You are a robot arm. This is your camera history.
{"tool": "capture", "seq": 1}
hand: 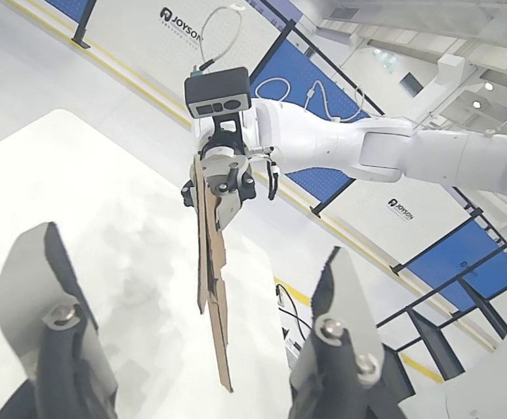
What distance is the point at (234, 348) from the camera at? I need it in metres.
0.49 metres

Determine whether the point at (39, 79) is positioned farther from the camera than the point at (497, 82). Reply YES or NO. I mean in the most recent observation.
NO

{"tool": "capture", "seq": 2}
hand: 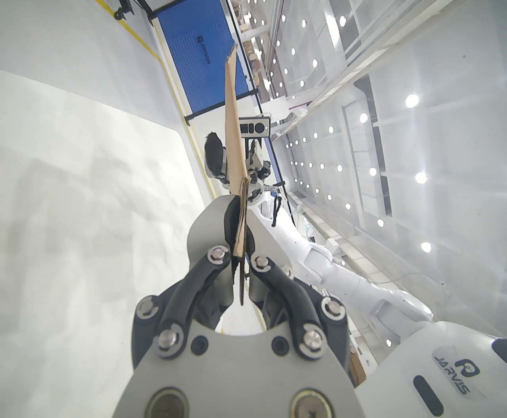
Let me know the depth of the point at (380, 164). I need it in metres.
4.40 metres

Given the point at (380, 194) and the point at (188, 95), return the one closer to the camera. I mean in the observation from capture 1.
the point at (188, 95)

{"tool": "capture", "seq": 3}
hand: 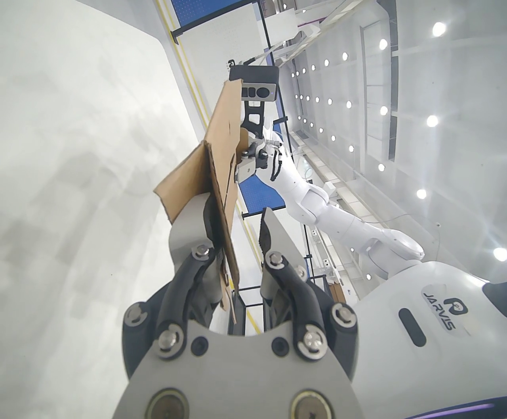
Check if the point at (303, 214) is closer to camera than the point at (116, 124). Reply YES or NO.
NO

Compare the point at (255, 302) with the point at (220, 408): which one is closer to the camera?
the point at (220, 408)

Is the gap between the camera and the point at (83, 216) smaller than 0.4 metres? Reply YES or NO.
YES

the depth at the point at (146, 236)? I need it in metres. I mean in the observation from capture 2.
0.33 metres

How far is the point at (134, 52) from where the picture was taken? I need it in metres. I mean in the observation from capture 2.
1.83 metres

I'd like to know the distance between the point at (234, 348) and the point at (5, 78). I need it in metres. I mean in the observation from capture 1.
1.97 metres

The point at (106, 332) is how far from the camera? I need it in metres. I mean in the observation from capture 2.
0.21 metres

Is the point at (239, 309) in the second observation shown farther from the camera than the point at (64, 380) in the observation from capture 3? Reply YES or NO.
YES

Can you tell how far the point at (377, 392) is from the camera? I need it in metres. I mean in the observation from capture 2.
0.34 metres

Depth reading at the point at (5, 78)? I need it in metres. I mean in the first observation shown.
1.58 metres

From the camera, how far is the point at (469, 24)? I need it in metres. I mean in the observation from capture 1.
5.46 metres

